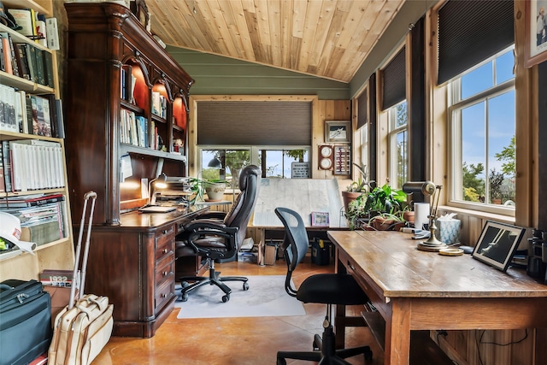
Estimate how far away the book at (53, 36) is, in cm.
212.9
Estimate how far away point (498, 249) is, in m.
1.43
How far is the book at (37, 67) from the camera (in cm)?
205.7
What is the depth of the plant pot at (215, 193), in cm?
457.8
